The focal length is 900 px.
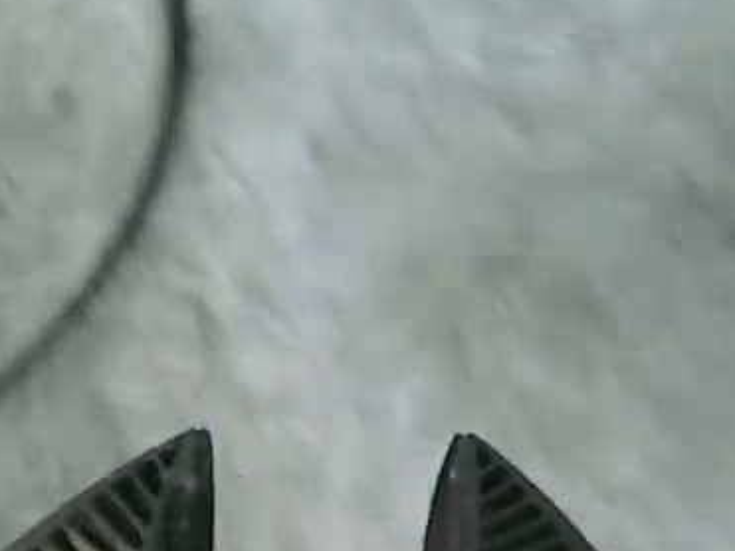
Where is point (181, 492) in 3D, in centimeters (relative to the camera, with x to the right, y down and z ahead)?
(-2.4, 2.8, 11.2)

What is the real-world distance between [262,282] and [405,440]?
0.151 feet

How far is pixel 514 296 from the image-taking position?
18.3 cm

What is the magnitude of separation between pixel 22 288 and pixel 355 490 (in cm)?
9.4

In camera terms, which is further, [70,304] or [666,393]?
[70,304]

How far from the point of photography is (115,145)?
210 mm

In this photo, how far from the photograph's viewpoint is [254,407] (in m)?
0.19

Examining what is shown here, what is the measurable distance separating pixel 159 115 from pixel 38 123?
0.109 feet

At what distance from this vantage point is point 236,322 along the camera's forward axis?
196 millimetres

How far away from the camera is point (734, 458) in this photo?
17.0 centimetres

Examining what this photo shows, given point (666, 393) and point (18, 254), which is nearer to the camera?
point (666, 393)

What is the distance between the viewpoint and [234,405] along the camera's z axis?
0.633 feet

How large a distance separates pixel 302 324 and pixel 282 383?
13mm

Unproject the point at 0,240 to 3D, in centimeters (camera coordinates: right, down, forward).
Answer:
(-9.0, -0.9, 21.4)

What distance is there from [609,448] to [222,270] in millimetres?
87

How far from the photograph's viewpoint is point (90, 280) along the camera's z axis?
0.677 feet

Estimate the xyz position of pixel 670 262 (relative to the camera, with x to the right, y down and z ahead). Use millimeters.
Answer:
(56, -2, 177)

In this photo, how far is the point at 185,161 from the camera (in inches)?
8.04

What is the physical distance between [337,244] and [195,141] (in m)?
0.04

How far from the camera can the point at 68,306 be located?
20.7cm
